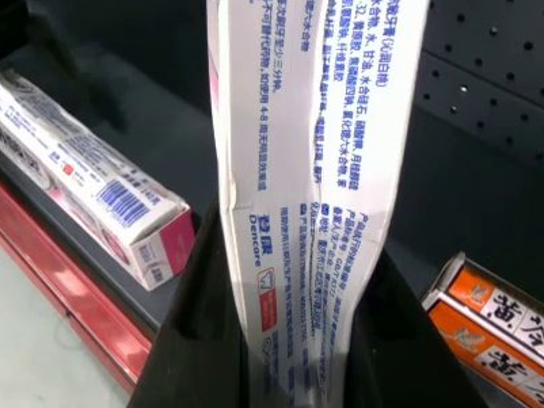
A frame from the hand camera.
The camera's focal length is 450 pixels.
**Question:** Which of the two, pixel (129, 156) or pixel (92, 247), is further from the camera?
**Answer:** Pixel (129, 156).

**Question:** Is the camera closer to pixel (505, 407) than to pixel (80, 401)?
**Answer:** Yep.

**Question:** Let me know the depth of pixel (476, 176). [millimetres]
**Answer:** Approximately 358 mm.

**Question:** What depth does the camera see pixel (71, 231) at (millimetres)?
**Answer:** Approximately 330 mm.

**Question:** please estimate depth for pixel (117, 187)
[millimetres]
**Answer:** Approximately 269 mm.

